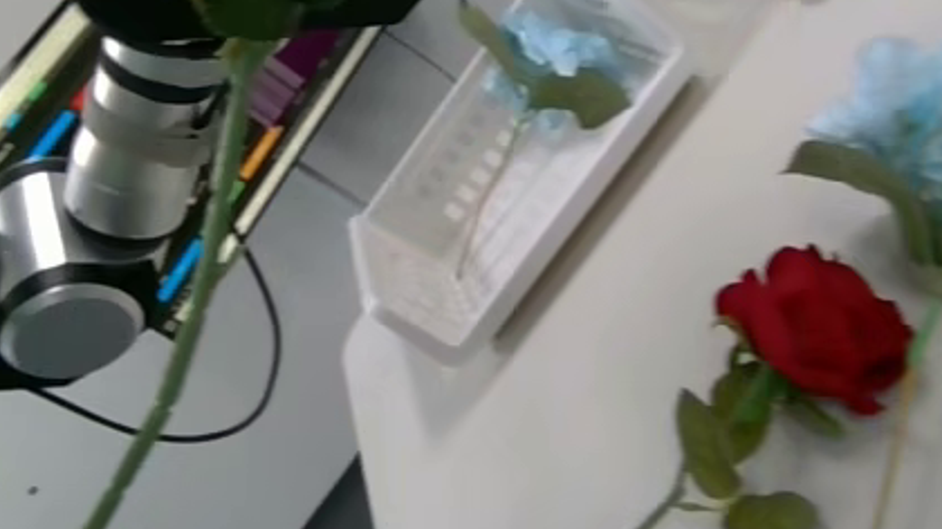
<question>Would the leaf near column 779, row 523 be cut away before the middle if you cropped the photo bit by bit from its left side?</question>
<answer>No</answer>
<question>If the image were rotated a full 360 degrees, which side would the leaf be on, right or left?</question>
<answer>Right</answer>
<question>Scanning this photo from bottom to top, which do you reach first, the leaf or the red rose near column 815, row 323?</question>
<answer>The leaf</answer>
